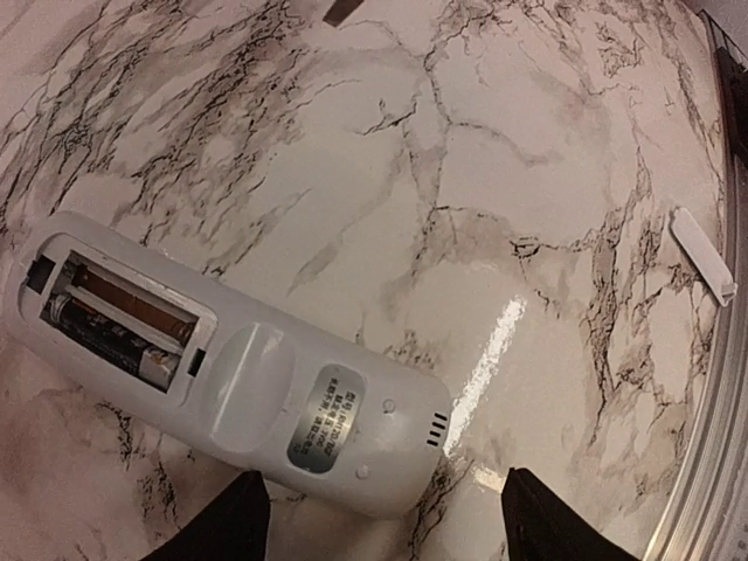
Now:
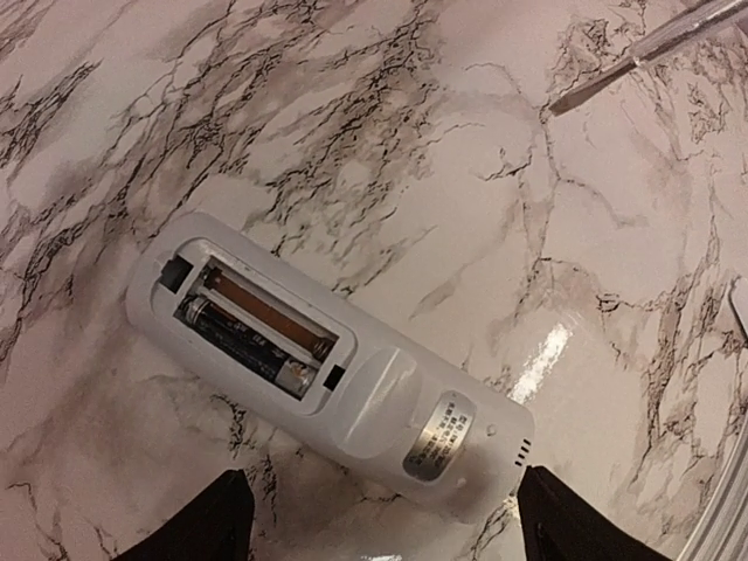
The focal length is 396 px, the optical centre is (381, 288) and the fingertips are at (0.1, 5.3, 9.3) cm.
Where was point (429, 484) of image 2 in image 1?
[323, 476]
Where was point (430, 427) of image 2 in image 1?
[311, 409]
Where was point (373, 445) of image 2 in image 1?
[249, 436]
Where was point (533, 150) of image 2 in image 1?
[418, 97]
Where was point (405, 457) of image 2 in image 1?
[288, 447]
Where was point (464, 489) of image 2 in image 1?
[369, 478]
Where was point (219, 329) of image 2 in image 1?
[80, 324]
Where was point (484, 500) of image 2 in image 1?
[400, 490]
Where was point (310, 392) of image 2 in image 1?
[175, 382]
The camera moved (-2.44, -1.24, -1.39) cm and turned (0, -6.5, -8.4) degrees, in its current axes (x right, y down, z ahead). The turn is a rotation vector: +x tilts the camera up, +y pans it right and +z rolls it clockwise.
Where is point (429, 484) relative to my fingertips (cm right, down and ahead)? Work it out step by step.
Same point in image 1: (323, 476)
Lens distortion: too large to triangulate
Estimated depth ≈ 10.5 cm
Right of the camera ≈ 1.4 cm
Down from the camera ≈ 5.7 cm
Offset = (right, down, depth) - fingertips = (1.4, 5.7, 10.5) - (0.1, 5.3, 9.3) = (1.3, 0.4, 1.2) cm
If I closed now, would that point be between the fingertips? maybe
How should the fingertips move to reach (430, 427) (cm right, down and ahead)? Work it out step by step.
Same point in image 1: (311, 409)
Lens distortion: small
With the camera's turn undone = (311, 409) rotated by (0, 6.5, 8.4) degrees = (340, 399)
Shift in x = 340 - 430 = -90 px
Pixels from centre = 340 - 381 = -41 px
Depth = (focal length * move right - pixels from centre * move ahead) / shift = (396 * (-2.44) - (-41) * (-1.39)) / (-90) = (-966.24 - 56.99) / (-90) = -1023.23 / (-90) = 11.4 cm
Right of the camera ≈ 1.5 cm
Down from the camera ≈ 4.1 cm
Offset = (right, down, depth) - fingertips = (1.5, 4.1, 11.4) - (0.1, 5.3, 9.3) = (1.4, -1.2, 2.1) cm
If I closed now, would that point be between the fingertips? no
